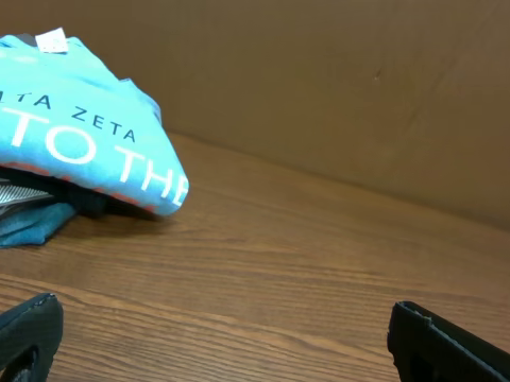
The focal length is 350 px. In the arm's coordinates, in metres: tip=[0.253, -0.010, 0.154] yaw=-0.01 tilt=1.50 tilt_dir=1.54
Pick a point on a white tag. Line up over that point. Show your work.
White tag: at (51, 41)
Spot straight below the gripper: below the image
Error right in the image ≈ -0.177 m
Error up in the image ≈ 0.300 m
Image right, in the arm's axes = (cos(yaw), sin(yaw)) = (cos(-0.01), sin(-0.01)) = (1.000, -0.010)
Image up, in the arm's axes = (-sin(yaw), cos(yaw)) = (0.010, 1.000)
Move = error right × image right + error up × image up = -0.177 × (1.000, -0.010) + 0.300 × (0.010, 1.000) = (-0.174, 0.302) m
Target = tip + move = (0.253, -0.010) + (-0.174, 0.302) = (0.079, 0.292) m
Distance to move = √((-0.174)² + 0.302²) = 0.349 m
Lined up before moving (within 0.02 m)? 0.349 ≥ 0.02, so no
